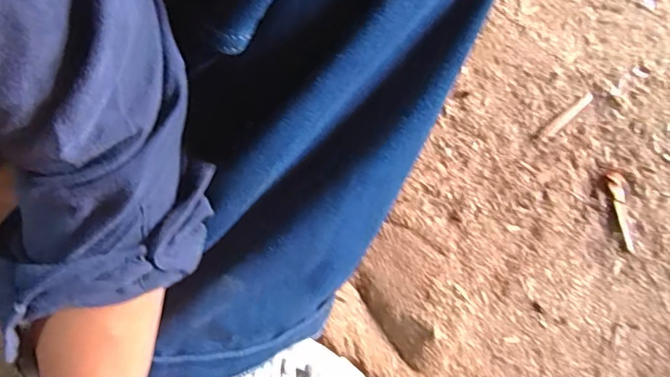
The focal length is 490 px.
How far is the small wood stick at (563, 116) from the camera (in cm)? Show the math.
Endpoints: (539, 138), (591, 93)
True size ≈ 8.6 cm
Apparent size = √((591 − 539)² + (138 − 93)²) = 69 px
Depth = focal length × true size / apparent size = 490 × 8.6 / 69 = 61.1 cm
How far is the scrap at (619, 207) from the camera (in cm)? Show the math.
Endpoints: (610, 171), (634, 254)
True size ≈ 10.0 cm
Apparent size = √((634 − 610)² + (254 − 171)²) = 86 px
Depth = focal length × true size / apparent size = 490 × 10.0 / 86 = 57.0 cm
